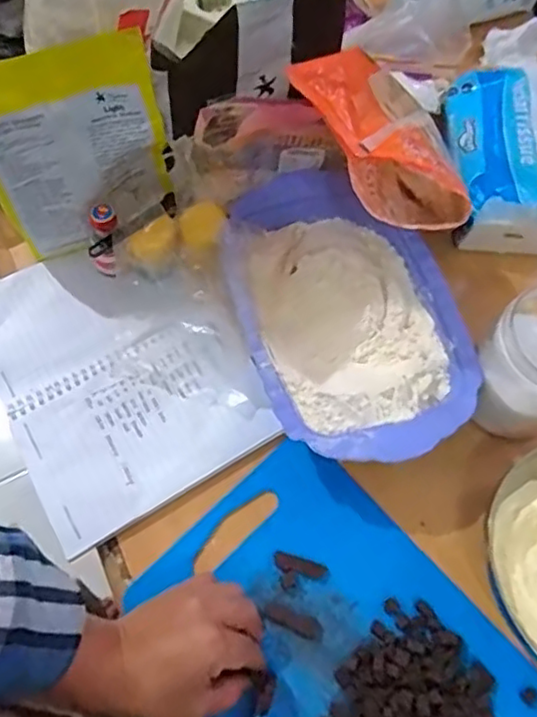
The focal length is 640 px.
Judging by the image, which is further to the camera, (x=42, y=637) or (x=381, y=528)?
(x=381, y=528)

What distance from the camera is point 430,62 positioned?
0.696 m

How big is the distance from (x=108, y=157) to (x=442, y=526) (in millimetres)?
415

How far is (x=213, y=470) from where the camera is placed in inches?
21.73

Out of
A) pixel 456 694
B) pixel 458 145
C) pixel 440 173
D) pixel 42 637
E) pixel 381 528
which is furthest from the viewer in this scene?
pixel 458 145

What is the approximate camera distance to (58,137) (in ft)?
1.655

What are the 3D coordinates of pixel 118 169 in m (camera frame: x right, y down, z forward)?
(-0.134, -0.170, 0.545)

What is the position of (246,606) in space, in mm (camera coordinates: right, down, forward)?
(-17, 171, 483)

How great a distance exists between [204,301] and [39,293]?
0.527 ft

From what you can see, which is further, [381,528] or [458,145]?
[458,145]

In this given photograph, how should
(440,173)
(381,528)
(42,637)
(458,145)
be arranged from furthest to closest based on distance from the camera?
(458,145), (381,528), (440,173), (42,637)

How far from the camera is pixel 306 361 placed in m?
0.555

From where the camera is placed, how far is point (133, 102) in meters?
0.494

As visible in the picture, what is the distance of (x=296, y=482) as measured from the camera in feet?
1.833

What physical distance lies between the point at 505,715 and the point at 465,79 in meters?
0.573

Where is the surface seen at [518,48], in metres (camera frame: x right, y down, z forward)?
(0.305, -0.380, 0.751)

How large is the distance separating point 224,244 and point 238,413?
14.7 cm

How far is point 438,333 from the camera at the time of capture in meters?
0.561

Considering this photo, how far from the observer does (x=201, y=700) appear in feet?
1.495

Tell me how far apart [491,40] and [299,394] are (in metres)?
0.537

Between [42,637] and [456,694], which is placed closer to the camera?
[42,637]

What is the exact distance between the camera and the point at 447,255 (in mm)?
655

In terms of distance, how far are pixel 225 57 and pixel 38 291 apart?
278 millimetres
